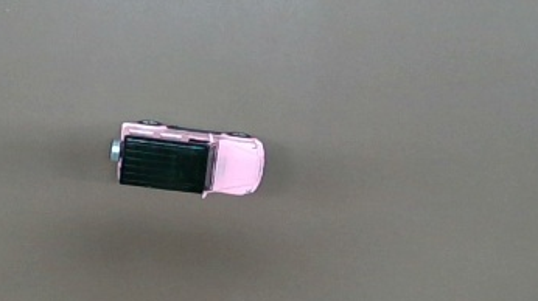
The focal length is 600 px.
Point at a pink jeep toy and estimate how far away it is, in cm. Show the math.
Position in the image: (162, 157)
Edge pixels: (110, 149), (263, 169)
Span in the image = sqrt((263 - 110)^2 + (169 - 149)^2) = 154 px
Real span: about 12.9 cm
Depth = focal length * real span / span in the image = 600 * 12.9 / 154 = 50.3 cm
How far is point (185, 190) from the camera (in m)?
0.497
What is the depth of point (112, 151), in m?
0.533
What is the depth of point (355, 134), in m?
0.542
